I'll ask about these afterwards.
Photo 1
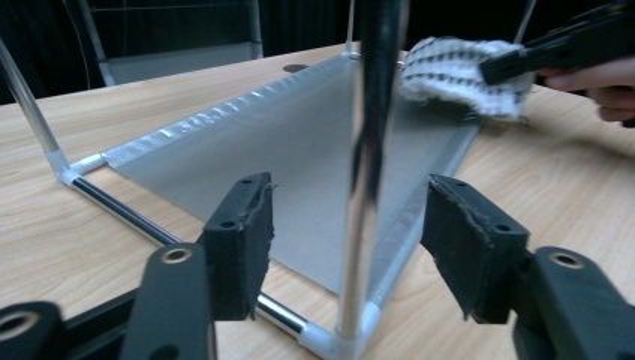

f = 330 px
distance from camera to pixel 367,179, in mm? 102
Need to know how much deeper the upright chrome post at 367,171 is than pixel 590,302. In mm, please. 47
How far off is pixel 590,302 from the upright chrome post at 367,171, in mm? 60
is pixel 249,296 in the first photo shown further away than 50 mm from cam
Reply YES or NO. YES
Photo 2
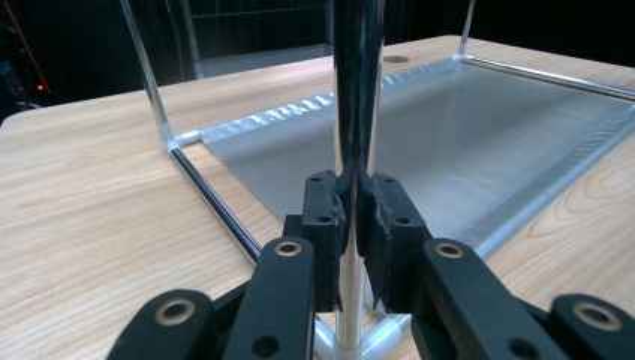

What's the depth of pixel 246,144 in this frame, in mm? 320
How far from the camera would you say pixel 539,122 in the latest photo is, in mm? 348
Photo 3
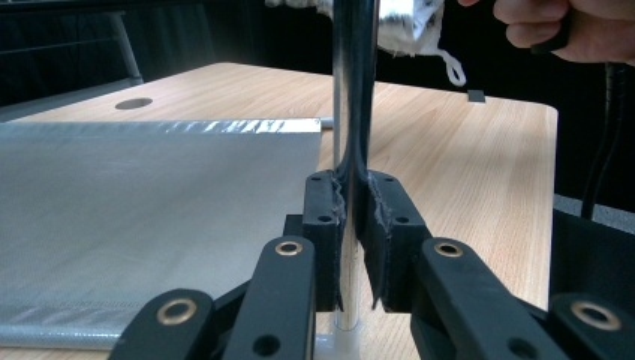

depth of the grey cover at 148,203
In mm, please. 259
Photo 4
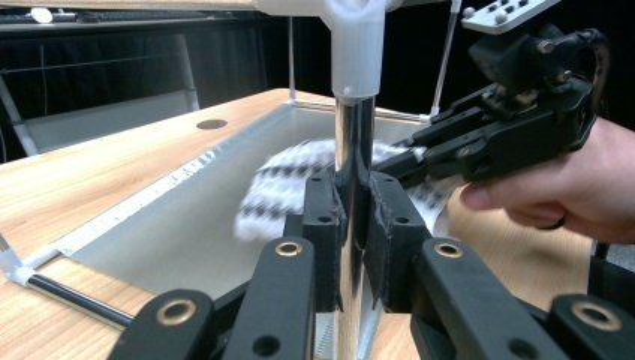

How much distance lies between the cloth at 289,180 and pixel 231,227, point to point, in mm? 103
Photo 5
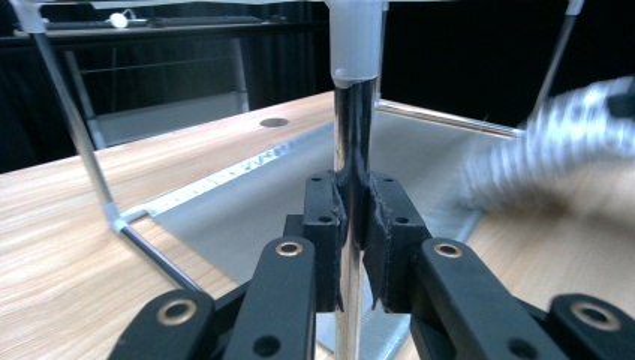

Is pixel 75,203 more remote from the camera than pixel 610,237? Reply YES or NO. YES
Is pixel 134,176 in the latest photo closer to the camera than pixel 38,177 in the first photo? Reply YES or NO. NO
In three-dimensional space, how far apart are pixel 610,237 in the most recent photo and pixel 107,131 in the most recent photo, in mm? 1724
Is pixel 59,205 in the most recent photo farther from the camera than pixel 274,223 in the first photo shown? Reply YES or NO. YES
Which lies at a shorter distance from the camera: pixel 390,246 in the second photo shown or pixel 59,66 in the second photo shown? pixel 390,246 in the second photo shown
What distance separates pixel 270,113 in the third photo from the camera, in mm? 421
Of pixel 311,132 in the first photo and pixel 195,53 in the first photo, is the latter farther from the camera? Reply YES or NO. YES
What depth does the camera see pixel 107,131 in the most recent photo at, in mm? 1471
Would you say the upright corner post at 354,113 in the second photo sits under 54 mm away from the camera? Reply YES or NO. NO
